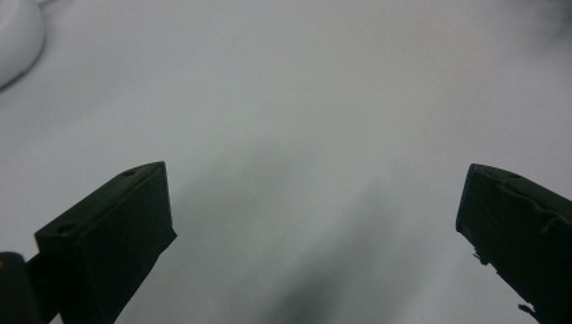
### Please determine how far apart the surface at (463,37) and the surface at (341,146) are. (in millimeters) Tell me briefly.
Estimated: 169 millimetres.

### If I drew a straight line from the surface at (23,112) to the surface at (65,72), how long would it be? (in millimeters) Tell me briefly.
Estimated: 37 millimetres.

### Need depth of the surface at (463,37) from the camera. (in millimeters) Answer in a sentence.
The camera is 252 millimetres from the surface at (463,37).

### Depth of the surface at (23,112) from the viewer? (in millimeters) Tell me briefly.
Approximately 174 millimetres.

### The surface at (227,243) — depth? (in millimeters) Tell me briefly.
147 millimetres or so.

